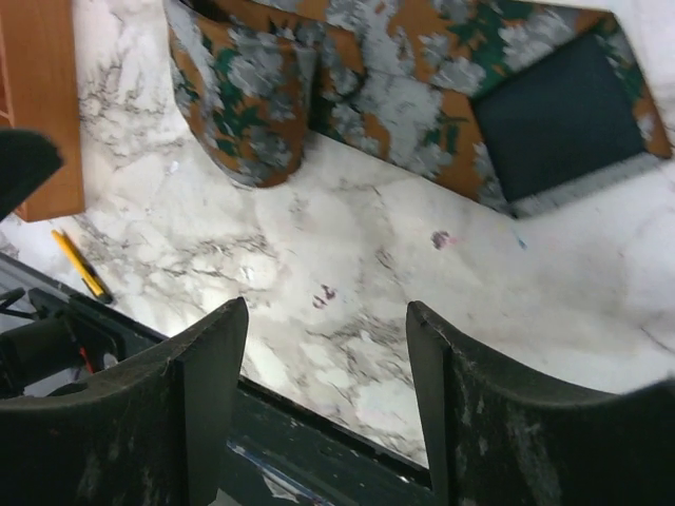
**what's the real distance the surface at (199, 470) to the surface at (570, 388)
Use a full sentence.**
The 3D distance between the surface at (199, 470) and the surface at (570, 388) comes to 8.7 cm.

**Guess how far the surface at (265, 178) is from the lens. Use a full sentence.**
Relative to the camera, the surface at (265, 178) sits at a depth of 19.5 cm.

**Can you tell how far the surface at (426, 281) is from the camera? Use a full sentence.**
The depth at the surface at (426, 281) is 21.1 cm.

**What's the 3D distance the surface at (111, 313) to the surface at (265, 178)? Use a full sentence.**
The segment joining the surface at (111, 313) and the surface at (265, 178) has a length of 31.4 cm.

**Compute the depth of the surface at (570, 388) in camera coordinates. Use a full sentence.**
The distance from the camera to the surface at (570, 388) is 7.1 cm.

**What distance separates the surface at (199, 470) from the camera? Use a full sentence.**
The depth at the surface at (199, 470) is 10.2 cm.

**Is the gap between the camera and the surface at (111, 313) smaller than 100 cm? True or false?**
true

